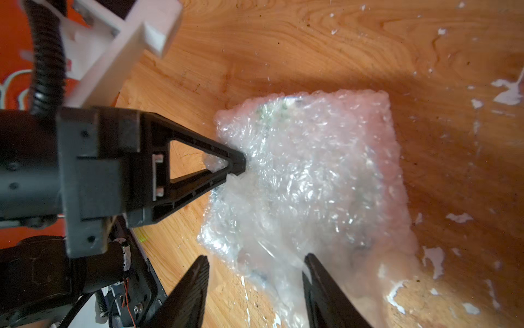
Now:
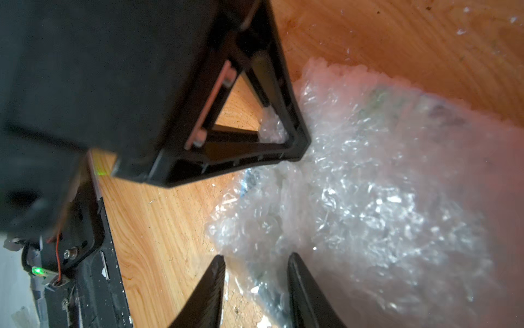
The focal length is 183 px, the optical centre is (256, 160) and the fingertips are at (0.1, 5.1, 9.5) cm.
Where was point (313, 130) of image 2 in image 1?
[241, 149]
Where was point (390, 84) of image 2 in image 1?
[265, 101]
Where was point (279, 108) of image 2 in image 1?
[207, 151]
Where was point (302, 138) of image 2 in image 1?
[234, 158]
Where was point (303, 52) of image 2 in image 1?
[241, 92]
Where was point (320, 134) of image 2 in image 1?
[246, 149]
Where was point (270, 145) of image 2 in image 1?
[216, 172]
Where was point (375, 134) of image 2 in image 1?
[275, 135]
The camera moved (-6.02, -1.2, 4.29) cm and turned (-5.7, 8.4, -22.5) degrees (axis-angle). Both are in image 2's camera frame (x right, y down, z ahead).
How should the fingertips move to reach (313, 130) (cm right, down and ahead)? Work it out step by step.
Same point in image 1: (241, 149)
Lens distortion: small
Corrected for the turn = (241, 149) rotated by (5.7, -8.4, 22.5) degrees = (223, 120)
Shift in x = 223 - 313 = -90 px
Pixels from centre = 223 - 256 = -33 px
Depth = (focal length × move right - pixels from centre × move ahead) / shift = (183 × (-6.02) - (-33) × 4.29) / (-90) = (-1101.66 - (-141.57)) / (-90) = -960.09 / (-90) = 10.7 cm
Right of the camera = (x - centre x) × depth / focal length = (313 - 256) × 10.7 / 183 = 3.3 cm
Down from the camera = (y - centre y) × depth / focal length = (130 - 160) × 10.7 / 183 = -1.8 cm
From the fingertips = (right, down, depth) - fingertips = (3.3, -1.8, 10.7) - (0.1, 5.1, 9.5) = (3.2, -6.9, 1.2) cm
Between the fingers? no
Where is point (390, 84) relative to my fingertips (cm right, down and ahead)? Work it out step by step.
Same point in image 1: (265, 101)
Lens distortion: small
Corrected for the turn = (265, 101) rotated by (5.7, -8.4, 22.5) degrees = (265, 84)
Shift in x = 265 - 390 = -125 px
Pixels from centre = 265 - 256 = 9 px
Depth = (focal length × move right - pixels from centre × move ahead) / shift = (183 × (-6.02) - 9 × 4.29) / (-125) = (-1101.66 - 38.61) / (-125) = -1140.27 / (-125) = 9.1 cm
Right of the camera ≈ 6.7 cm
Down from the camera ≈ -3.6 cm
From the fingertips = (right, down, depth) - fingertips = (6.7, -3.6, 9.1) - (0.1, 5.1, 9.5) = (6.6, -8.7, -0.4) cm
Between the fingers? no
